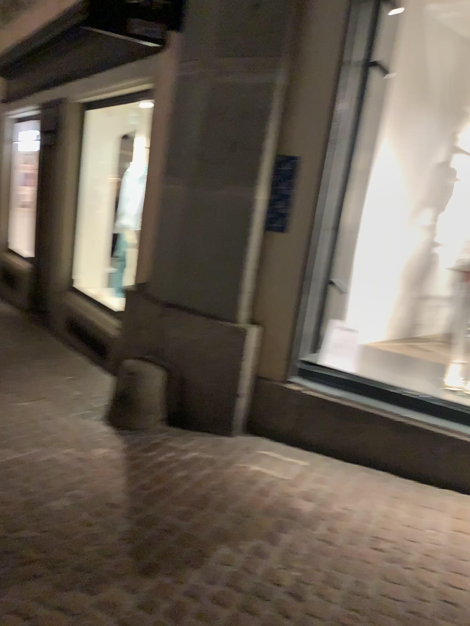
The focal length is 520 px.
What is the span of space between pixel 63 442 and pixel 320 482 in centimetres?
147

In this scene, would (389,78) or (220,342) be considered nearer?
(220,342)

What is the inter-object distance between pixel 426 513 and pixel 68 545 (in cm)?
167

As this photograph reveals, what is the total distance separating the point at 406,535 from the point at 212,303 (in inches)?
66.8

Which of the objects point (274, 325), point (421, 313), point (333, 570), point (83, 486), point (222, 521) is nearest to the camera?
point (333, 570)

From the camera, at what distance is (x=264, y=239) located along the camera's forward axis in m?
3.17

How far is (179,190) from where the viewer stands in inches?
130

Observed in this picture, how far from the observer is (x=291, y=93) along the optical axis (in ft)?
9.90

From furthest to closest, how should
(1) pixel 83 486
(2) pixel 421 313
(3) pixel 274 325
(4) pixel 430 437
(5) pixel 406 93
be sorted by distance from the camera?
(2) pixel 421 313 → (5) pixel 406 93 → (3) pixel 274 325 → (4) pixel 430 437 → (1) pixel 83 486

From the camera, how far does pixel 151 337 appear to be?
11.6ft

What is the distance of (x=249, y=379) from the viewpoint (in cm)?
329

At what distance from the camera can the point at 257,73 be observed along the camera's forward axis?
121 inches

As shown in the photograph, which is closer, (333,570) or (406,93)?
(333,570)

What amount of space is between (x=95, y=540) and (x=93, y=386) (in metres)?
1.88

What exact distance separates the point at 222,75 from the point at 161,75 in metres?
0.46

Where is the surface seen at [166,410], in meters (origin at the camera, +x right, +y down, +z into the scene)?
(-0.44, 0.68, 3.35)

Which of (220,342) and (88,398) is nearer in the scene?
(220,342)

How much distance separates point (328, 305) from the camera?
4.42 meters

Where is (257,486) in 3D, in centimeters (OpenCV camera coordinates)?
(12, 93, 266)

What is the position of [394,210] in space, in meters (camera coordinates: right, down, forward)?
(1.39, -0.84, 4.52)

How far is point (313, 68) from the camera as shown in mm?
2979

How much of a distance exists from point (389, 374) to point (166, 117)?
217cm

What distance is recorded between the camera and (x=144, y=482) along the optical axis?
261 cm
